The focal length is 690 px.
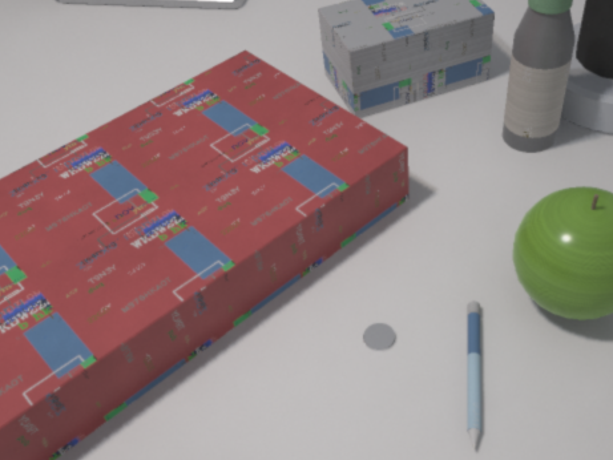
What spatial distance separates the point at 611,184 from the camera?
0.501 m

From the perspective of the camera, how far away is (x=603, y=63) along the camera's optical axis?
0.528 meters

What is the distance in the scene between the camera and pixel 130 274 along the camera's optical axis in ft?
1.392

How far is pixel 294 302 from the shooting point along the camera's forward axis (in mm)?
460

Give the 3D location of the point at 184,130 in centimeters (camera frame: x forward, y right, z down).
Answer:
(51.7, -8.8, -7.2)

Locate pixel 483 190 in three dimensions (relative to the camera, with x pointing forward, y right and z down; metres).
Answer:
(0.512, 0.133, -0.030)

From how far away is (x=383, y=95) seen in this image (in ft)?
1.903

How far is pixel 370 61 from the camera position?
1.816 ft

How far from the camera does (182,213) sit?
456mm

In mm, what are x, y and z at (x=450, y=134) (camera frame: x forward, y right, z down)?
(561, 118, -78)

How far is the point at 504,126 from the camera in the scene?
1.776ft

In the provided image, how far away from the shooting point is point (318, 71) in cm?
64.5
